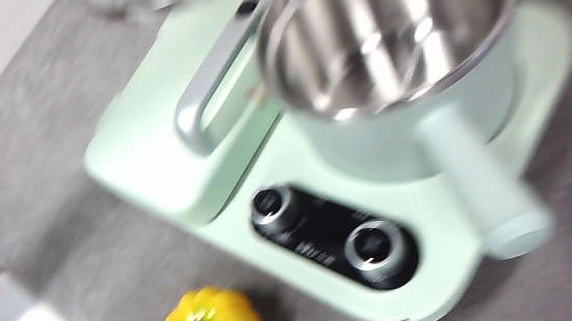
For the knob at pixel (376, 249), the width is 1.4 in.
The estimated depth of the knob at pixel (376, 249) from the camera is 11.4 in.
